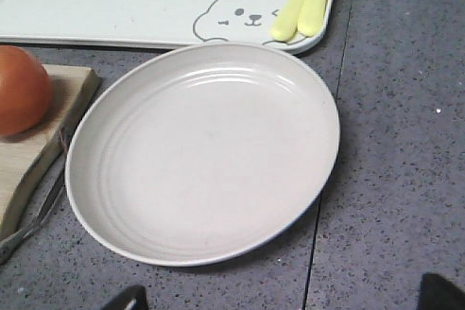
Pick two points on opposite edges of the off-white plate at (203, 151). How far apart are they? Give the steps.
Real size ≈ 19.0 cm
Edge pixels: (77, 217), (329, 91)
Size in pixels = √((329 − 77)² + (217 − 91)²) = 282 px
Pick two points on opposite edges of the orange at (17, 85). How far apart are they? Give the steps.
Real size ≈ 6.6 cm
Edge pixels: (17, 47), (17, 134)
Size in pixels = 134 − 47 = 87 px
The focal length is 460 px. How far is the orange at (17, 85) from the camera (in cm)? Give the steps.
Depth = focal length × real size ÷ size in pixels = 460 × 6.6 ÷ 87 = 34.9 cm
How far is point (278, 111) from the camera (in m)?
0.358
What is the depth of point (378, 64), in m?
0.374
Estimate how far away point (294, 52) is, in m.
0.391
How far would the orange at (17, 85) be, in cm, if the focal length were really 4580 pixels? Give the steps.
Depth = focal length × real size ÷ size in pixels = 4580 × 6.6 ÷ 87 = 347.4 cm
